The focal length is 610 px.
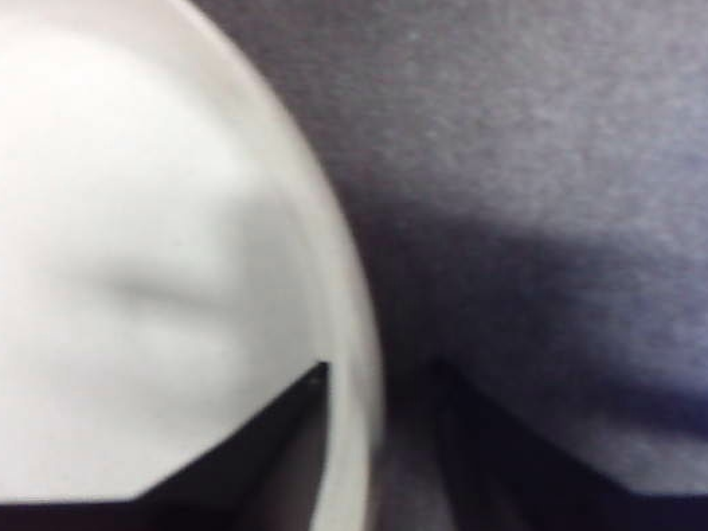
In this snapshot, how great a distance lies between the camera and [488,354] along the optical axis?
0.13 meters

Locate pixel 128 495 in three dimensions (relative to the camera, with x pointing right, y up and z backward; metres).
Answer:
(-0.062, -0.063, -0.172)

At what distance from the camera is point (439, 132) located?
126 millimetres

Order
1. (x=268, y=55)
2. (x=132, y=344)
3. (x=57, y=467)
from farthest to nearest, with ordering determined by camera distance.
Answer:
(x=57, y=467) > (x=132, y=344) > (x=268, y=55)

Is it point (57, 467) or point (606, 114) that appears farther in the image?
point (57, 467)

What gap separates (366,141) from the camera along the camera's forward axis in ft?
0.44

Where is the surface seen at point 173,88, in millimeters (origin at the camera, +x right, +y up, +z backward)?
(-40, 39, -137)

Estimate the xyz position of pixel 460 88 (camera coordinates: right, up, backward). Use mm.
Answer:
(22, 36, -123)

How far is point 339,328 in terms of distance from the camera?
0.425 feet

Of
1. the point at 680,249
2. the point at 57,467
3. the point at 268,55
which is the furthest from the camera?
the point at 57,467

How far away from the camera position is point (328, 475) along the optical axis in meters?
0.14

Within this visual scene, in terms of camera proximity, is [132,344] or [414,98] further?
[132,344]

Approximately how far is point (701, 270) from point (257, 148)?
0.297 ft

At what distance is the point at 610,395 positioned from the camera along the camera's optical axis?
121 mm

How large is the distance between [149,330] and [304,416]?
69 millimetres

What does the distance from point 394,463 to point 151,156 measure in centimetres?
9.3

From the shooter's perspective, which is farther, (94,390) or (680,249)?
(94,390)

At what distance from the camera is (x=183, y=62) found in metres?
0.13

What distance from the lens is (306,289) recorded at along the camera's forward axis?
134mm

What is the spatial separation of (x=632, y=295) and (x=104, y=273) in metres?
0.12

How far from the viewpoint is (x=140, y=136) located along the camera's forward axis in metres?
0.14

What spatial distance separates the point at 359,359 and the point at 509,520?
5.2 centimetres

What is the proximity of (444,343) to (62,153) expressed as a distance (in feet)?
0.35
